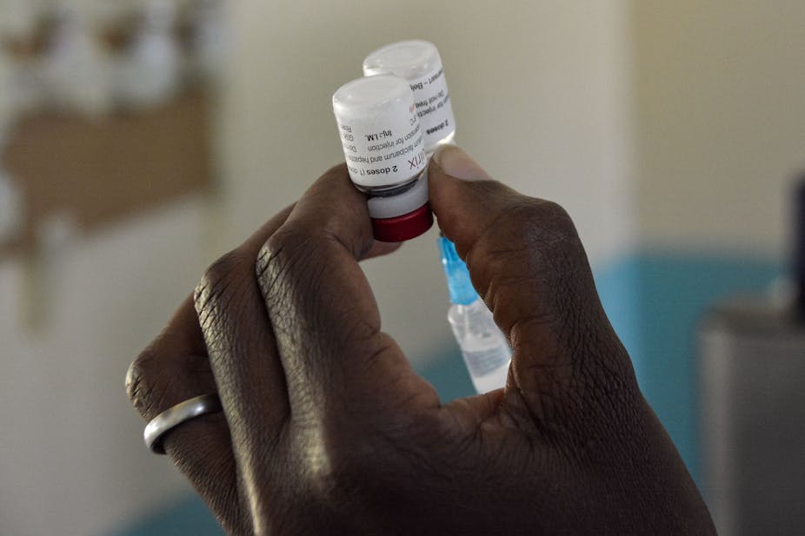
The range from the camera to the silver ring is 30.1 centimeters.
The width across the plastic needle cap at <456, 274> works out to 0.6 centimeters.
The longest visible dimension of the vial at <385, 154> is 3.6 centimeters.
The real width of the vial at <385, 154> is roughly 1.7 centimeters.
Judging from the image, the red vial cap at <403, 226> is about 1.4 centimeters long.
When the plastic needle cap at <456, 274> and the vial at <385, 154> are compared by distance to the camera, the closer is the vial.
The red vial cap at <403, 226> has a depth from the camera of 32.5 centimeters.
